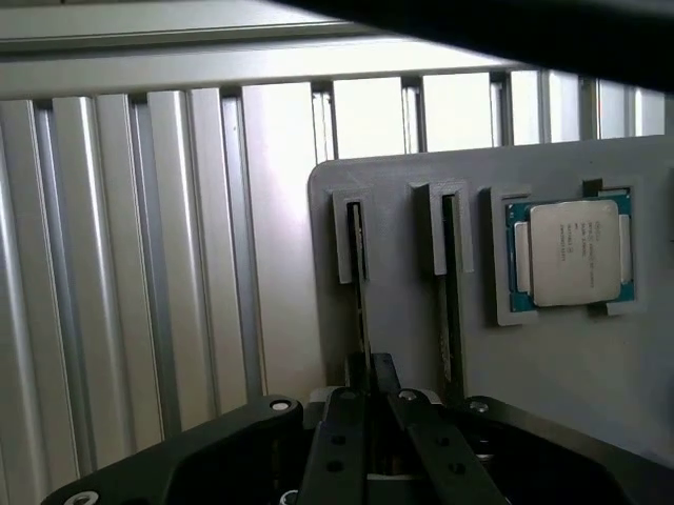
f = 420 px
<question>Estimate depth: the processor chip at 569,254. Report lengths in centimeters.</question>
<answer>roughly 16.6 centimeters</answer>
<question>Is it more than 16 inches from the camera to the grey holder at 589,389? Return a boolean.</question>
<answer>false</answer>
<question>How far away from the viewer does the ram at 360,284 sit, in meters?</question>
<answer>roughly 0.155 meters</answer>
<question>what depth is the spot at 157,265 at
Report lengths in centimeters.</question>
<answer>roughly 18.4 centimeters</answer>
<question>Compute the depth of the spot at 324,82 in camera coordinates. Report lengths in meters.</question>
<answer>roughly 0.181 meters</answer>
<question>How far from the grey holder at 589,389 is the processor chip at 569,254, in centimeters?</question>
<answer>roughly 6.8 centimeters</answer>
